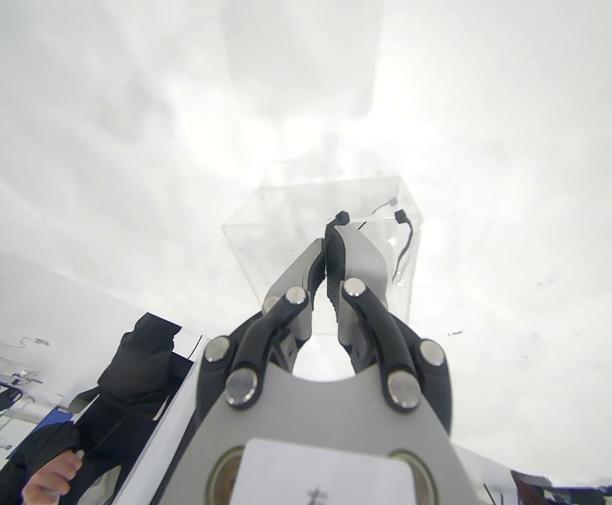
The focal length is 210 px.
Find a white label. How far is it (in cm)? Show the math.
Location: (277, 472)
Edges: (239, 471), (411, 471)
Size in the image = 411 - 239 = 172 px
True size: about 3.6 cm
Distance = focal length * true size / size in the image = 210 * 3.6 / 172 = 4.4 cm
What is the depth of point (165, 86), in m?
0.111
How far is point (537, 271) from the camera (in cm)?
14.7
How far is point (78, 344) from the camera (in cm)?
184.9
